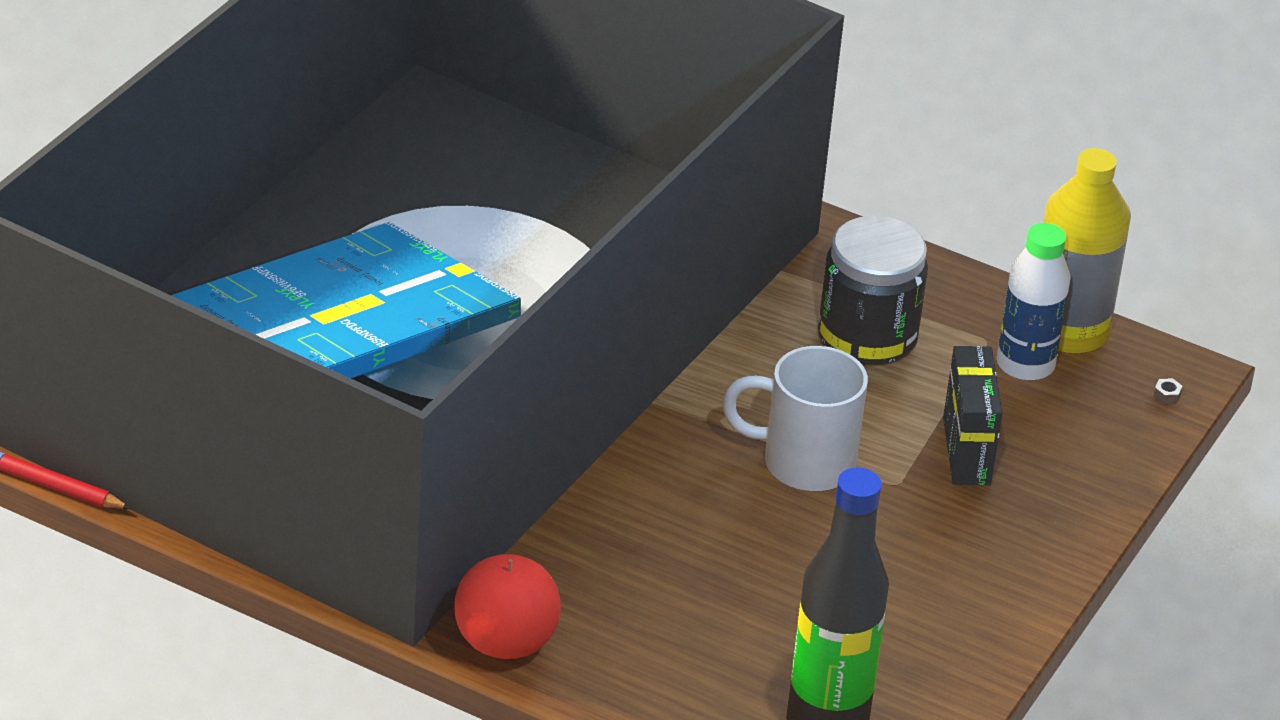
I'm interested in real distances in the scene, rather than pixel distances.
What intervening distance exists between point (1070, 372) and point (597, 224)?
1.342 feet

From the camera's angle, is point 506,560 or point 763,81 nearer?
point 506,560

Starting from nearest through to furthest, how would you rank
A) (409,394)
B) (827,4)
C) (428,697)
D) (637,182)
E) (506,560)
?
(506,560)
(409,394)
(637,182)
(428,697)
(827,4)

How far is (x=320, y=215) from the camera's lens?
3.467 metres

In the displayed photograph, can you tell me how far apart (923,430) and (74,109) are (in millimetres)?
1939

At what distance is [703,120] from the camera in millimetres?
3490

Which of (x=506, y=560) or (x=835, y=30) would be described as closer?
(x=506, y=560)

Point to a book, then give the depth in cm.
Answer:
(359, 300), 329.7 cm

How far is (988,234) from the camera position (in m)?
4.938

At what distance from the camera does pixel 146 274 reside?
11.023 feet

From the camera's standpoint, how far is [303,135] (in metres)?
3.502

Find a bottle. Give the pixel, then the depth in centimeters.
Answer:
(841, 611), 295.3 centimeters

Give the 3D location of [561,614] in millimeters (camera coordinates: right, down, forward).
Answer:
(-58, 188, 3129)

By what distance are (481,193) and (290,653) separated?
96.1 cm

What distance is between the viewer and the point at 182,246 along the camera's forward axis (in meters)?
3.394

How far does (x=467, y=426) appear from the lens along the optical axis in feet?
9.917

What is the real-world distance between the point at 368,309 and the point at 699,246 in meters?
0.261

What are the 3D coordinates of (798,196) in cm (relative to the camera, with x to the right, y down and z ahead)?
(12.8, -13.2, 342.4)

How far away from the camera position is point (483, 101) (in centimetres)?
360.0
